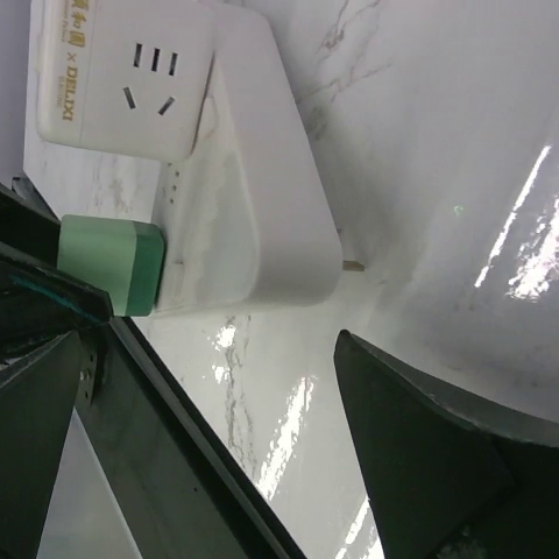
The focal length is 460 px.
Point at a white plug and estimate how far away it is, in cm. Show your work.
Position in the image: (124, 63)
Endpoints: (40, 65), (205, 83)
Size in the image = √((205 − 40)² + (83 − 65)²) = 166 px
Physical size ≈ 5.6 cm
Depth = focal length × physical size ÷ size in the image = 460 × 5.6 ÷ 166 = 15.5 cm
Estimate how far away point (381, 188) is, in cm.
15.5
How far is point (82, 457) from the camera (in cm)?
44.4
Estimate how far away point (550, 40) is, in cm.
11.2
